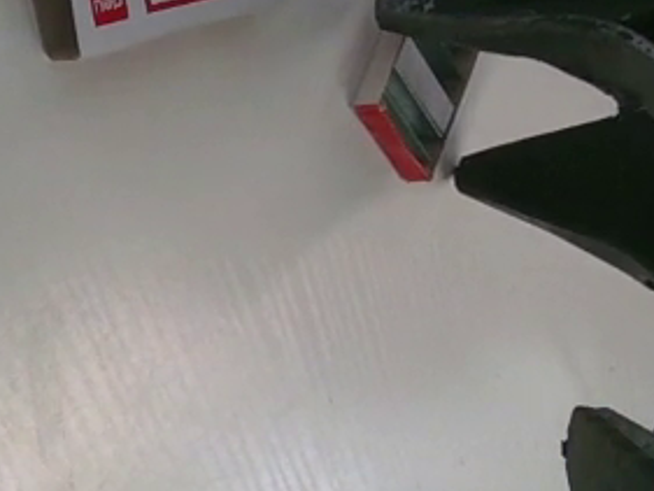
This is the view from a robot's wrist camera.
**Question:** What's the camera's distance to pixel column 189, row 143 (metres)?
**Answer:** Approximately 0.24 metres.

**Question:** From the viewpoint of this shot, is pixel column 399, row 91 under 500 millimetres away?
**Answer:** Yes.

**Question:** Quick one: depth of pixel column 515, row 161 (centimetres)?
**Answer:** Approximately 32 centimetres.

